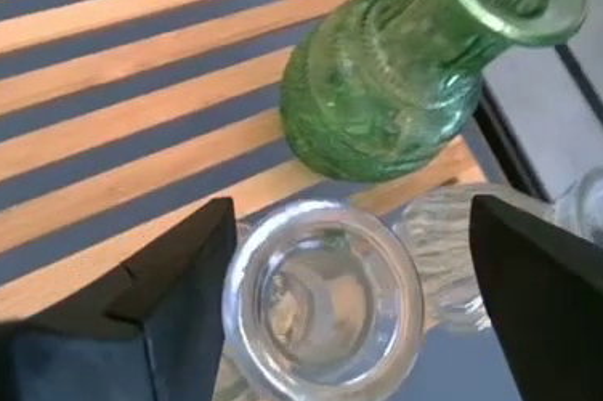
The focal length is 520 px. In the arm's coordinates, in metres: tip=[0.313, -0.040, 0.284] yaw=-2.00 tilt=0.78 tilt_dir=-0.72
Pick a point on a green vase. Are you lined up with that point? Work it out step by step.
Green vase: pixel (403, 77)
Going straight down, the gripper lands at: (238, 287)
Error right in the image ≈ 0.038 m
Error up in the image ≈ 0.061 m
Image right, in the arm's axes = (cos(yaw), sin(yaw)) = (cos(-2.00), sin(-2.00)) = (-0.416, -0.909)
Image up, in the arm's axes = (-sin(yaw), cos(yaw)) = (0.909, -0.416)
Move = error right * image right + error up * image up = 0.038 * (-0.416, -0.909) + 0.061 * (0.909, -0.416) = (0.040, -0.060) m
Target = tip + move = (0.313, -0.040) + (0.040, -0.060) = (0.353, -0.100) m
Length of the move = sqrt(0.040^2 + (-0.060)^2) = 0.072 m
Lined up (within 0.02 m)? 0.072 >= 0.02, so no
